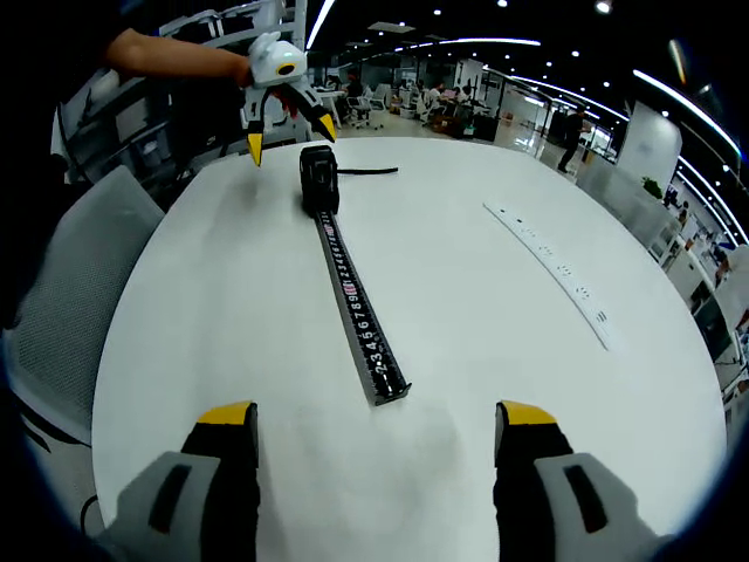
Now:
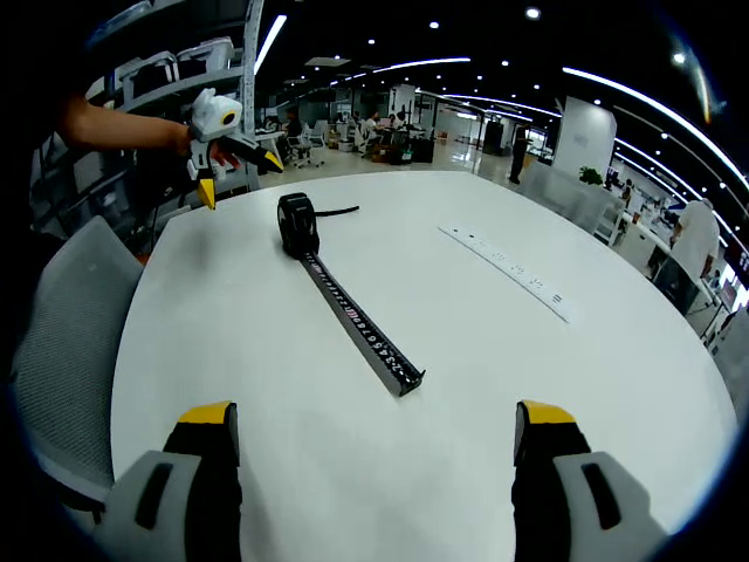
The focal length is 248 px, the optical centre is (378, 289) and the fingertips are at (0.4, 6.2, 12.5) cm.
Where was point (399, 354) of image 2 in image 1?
[389, 352]
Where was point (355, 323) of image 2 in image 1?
[349, 302]
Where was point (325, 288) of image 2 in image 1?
[331, 254]
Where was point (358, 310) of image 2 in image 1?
[359, 287]
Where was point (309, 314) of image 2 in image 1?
[308, 283]
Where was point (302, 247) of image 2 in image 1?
[320, 205]
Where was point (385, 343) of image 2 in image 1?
[377, 334]
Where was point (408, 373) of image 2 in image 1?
[392, 380]
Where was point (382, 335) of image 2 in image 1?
[375, 323]
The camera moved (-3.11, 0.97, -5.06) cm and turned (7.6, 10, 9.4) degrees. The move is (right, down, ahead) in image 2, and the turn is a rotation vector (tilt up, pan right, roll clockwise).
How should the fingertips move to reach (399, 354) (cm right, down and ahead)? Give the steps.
Match in image 1: (389, 352)
Lens distortion: small
Without the rotation = (389, 352) rotated by (-7.6, -10, -9.4) degrees = (359, 390)
Disparity in x = 359 − 399 = -40 px
Pixels from centre = 359 − 378 = -19 px
Depth = (focal length × move right − pixels from centre × move ahead) ÷ disparity = (248 × (-3.11) − (-19) × (-5.06)) ÷ (-40) = (-771.28 − 96.14) ÷ (-40) = -867.42 ÷ (-40) = 21.7 cm
Right of the camera = (x − centre x) × depth ÷ focal length = (399 − 378) × 21.7 ÷ 248 = 1.8 cm
Down from the camera = (y − centre y) × depth ÷ focal length = (354 − 289) × 21.7 ÷ 248 = 5.7 cm
Offset = (right, down, depth) − fingertips = (1.8, 5.7, 21.7) − (0.4, 6.2, 12.5) = (1.4, -0.5, 9.2) cm
Between the fingers? no
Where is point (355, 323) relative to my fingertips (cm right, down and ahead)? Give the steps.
Match in image 1: (349, 302)
Lens distortion: small
Without the rotation = (349, 302) rotated by (-7.6, -10, -9.4) degrees = (308, 345)
Disparity in x = 308 − 355 = -47 px
Pixels from centre = 308 − 378 = -70 px
Depth = (focal length × move right − pixels from centre × move ahead) ÷ disparity = (248 × (-3.11) − (-70) × (-5.06)) ÷ (-47) = (-771.28 − 354.2) ÷ (-47) = -1125.48 ÷ (-47) = 23.9 cm
Right of the camera = (x − centre x) × depth ÷ focal length = (355 − 378) × 23.9 ÷ 248 = -2.2 cm
Down from the camera = (y − centre y) × depth ÷ focal length = (323 − 289) × 23.9 ÷ 248 = 3.3 cm
Offset = (right, down, depth) − fingertips = (-2.2, 3.3, 23.9) − (0.4, 6.2, 12.5) = (-2.6, -2.9, 11.4) cm
Between the fingers? no
